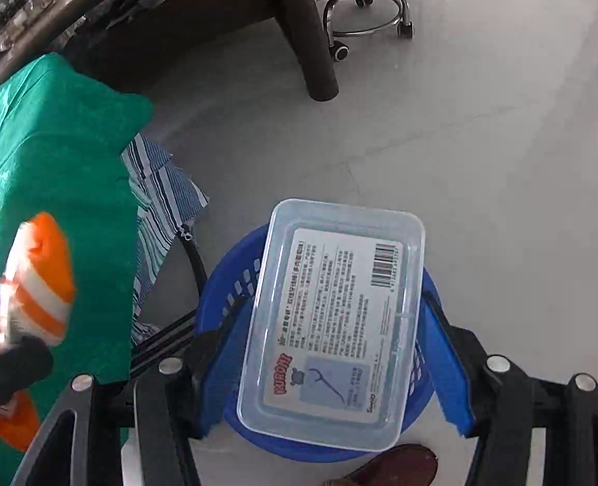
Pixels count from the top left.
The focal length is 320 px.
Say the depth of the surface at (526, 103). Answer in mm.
583 millimetres
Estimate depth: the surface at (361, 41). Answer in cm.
74.9 centimetres
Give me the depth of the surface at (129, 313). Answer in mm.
228 millimetres
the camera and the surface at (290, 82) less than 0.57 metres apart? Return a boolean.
false
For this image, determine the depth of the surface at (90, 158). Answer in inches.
9.3 inches
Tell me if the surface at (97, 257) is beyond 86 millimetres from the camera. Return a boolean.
true
